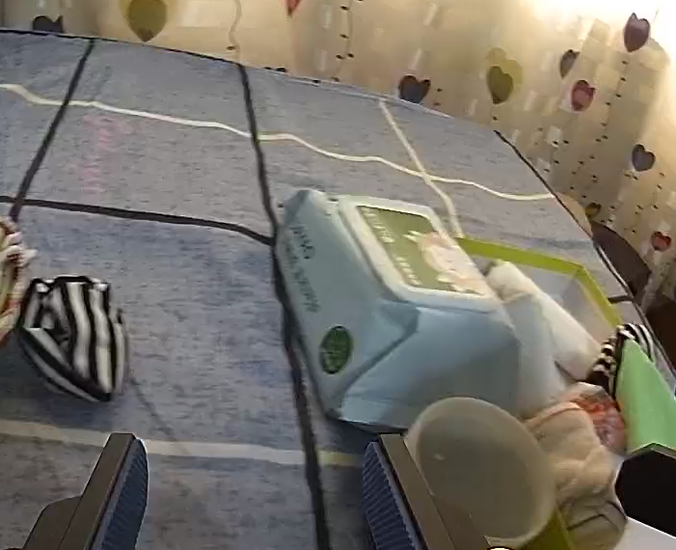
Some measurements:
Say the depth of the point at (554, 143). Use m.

0.877 m

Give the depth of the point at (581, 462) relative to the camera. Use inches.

10.3 in

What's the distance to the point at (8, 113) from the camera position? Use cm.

39.6 cm

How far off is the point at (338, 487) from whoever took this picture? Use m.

0.259 m

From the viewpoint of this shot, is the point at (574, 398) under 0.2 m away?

no

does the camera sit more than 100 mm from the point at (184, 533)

yes

